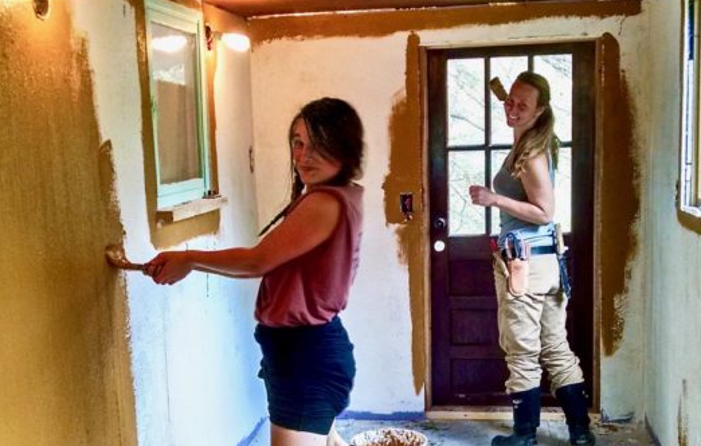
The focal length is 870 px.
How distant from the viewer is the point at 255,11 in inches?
160

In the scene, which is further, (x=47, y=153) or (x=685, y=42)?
(x=685, y=42)

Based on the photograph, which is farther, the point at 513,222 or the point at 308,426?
the point at 513,222

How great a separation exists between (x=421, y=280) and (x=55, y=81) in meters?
2.31

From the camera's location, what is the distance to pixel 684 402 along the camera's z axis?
131 inches

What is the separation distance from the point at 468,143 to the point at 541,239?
741 millimetres

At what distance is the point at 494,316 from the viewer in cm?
428

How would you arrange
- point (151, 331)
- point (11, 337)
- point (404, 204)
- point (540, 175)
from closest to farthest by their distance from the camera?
point (11, 337) < point (151, 331) < point (540, 175) < point (404, 204)

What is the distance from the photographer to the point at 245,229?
4.10m

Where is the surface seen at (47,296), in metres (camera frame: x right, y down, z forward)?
(-0.78, 0.19, 2.24)

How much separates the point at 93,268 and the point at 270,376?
61 centimetres

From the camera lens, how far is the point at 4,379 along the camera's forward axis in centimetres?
203

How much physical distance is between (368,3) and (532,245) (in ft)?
4.32

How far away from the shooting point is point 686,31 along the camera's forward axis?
3.34 meters

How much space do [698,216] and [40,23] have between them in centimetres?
225

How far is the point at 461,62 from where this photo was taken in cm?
418

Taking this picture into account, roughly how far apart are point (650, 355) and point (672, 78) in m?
1.28

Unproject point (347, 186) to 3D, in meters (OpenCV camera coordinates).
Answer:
(-0.01, -0.10, 2.34)

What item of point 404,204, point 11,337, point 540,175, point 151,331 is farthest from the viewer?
point 404,204

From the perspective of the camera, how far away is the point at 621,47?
13.0ft

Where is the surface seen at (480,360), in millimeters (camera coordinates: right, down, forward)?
(650, 691, 4335)

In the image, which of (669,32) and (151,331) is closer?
(151,331)

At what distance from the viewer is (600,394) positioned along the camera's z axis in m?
4.17
